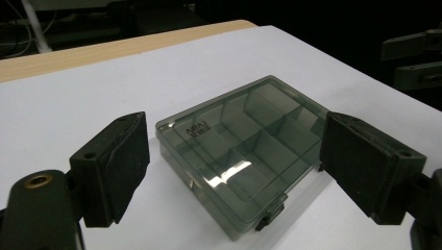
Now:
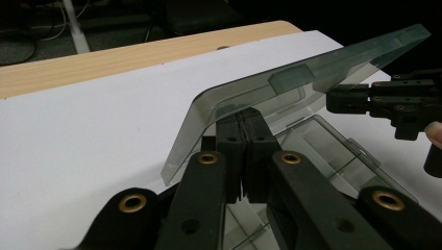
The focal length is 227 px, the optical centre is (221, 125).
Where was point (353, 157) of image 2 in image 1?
[299, 106]
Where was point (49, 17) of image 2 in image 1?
[12, 34]
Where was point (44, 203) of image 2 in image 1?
[47, 157]
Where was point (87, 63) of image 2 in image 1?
[68, 57]
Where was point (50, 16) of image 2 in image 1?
[13, 33]
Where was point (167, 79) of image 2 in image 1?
[143, 65]
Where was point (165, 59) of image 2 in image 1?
[140, 52]
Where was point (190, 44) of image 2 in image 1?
[161, 39]
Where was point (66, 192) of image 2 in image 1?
[65, 148]
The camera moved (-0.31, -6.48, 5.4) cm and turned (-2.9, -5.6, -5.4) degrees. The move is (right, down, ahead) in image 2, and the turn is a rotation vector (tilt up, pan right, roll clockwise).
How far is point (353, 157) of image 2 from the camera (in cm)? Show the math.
Match in image 1: (299, 106)
Lens distortion: small
Without the rotation = (299, 106) rotated by (2.9, 5.6, 5.4) degrees = (327, 102)
Parallax in y = 102 - 157 = -55 px
Pixels from centre = 102 - 125 = -23 px
Depth = (focal length × move down - pixels from centre × move ahead) / parallax = (227 × (-6.48) - (-23) × 5.4) / (-55) = (-1470.96 - (-124.2)) / (-55) = -1346.76 / (-55) = 24.5 cm
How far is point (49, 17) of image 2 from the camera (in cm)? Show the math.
Match in image 1: (12, 34)
Lens distortion: small
Without the rotation = (12, 34) rotated by (2.9, 5.6, 5.4) degrees = (55, 11)
Parallax in x = 55 - 49 = 6 px, too small to triangulate
Depth ≈ 142.3 cm
